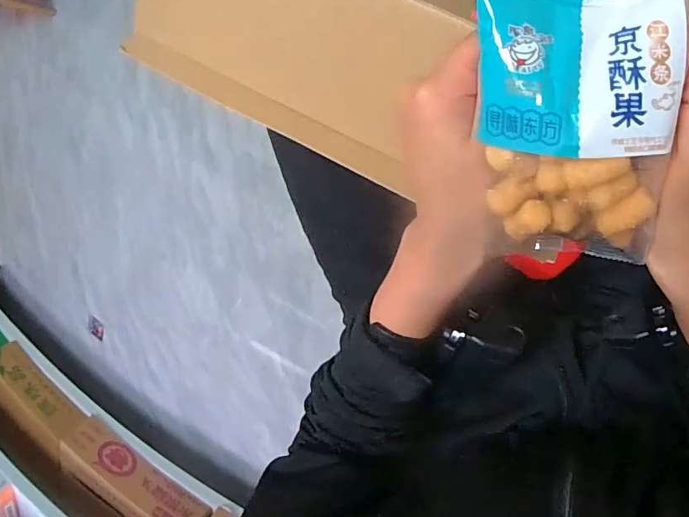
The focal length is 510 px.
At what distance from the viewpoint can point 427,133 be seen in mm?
202

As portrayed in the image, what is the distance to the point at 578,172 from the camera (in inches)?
6.92

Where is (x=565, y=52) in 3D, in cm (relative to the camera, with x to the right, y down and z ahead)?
(7.7, -7.4, 16.2)

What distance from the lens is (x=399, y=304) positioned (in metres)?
0.259

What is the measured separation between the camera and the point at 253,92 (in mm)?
361

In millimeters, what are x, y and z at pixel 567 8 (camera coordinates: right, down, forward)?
(79, -93, 161)

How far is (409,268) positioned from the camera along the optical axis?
25.1 centimetres

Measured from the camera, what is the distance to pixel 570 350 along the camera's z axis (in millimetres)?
315

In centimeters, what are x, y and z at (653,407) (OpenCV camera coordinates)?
(19.0, 10.4, 27.8)

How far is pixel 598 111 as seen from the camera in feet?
0.513

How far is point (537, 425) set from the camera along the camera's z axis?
0.306 metres

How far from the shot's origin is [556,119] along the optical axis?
161mm
